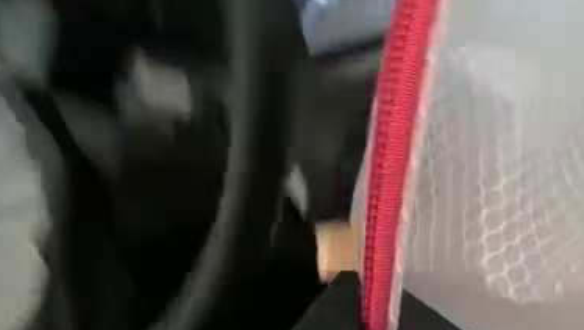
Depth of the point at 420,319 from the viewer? 3.1 in
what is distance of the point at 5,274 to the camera 104.9 in
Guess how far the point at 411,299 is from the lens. 3.4 in
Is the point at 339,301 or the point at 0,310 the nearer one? the point at 339,301
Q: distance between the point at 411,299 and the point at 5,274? 119.6 in
